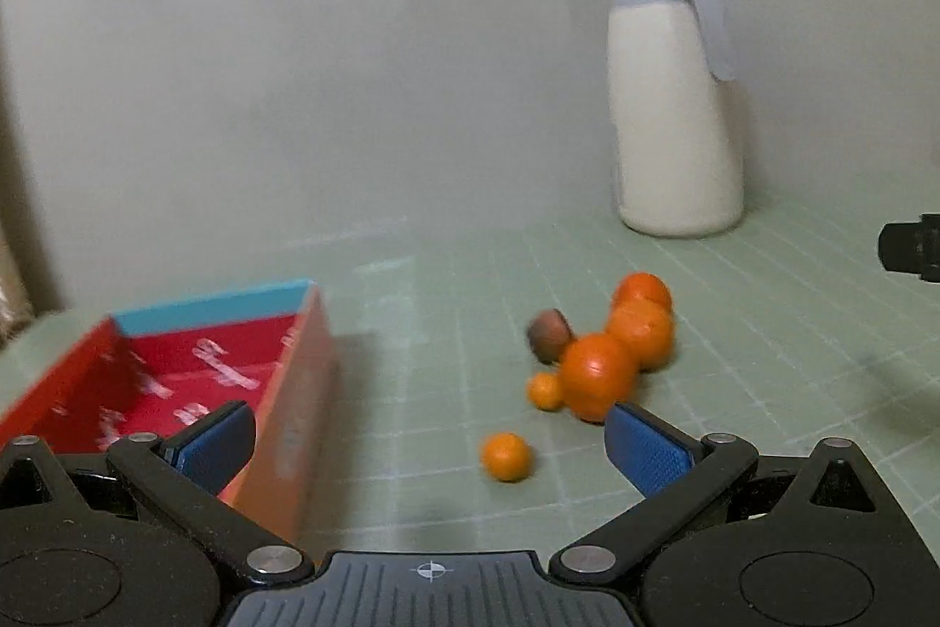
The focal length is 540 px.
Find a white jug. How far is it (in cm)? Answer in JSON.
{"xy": [676, 104], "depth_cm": 40.2}
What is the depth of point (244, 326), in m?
0.348
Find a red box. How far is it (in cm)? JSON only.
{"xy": [204, 369], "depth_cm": 35.7}
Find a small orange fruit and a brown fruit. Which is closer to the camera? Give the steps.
Small orange fruit: at (506, 457), depth ≈ 21.8 cm
Brown fruit: at (549, 335), depth ≈ 29.5 cm
Compare the depths: 21.8 < 29.5
Closer to the camera: small orange fruit
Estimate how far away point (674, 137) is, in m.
0.414
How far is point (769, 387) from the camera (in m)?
0.236
